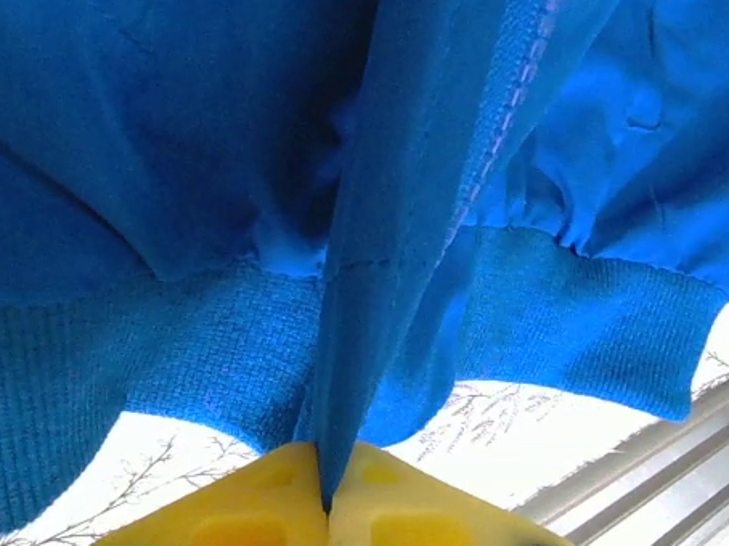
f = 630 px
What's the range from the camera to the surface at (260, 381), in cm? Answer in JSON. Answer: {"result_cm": 13.8}
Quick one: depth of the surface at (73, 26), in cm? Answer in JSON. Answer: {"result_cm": 9.9}
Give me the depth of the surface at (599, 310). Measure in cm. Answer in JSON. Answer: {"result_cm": 19.5}
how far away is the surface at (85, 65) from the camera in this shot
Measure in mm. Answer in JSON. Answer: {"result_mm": 102}
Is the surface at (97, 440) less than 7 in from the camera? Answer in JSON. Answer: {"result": true}
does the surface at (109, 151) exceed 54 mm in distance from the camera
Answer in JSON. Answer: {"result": true}
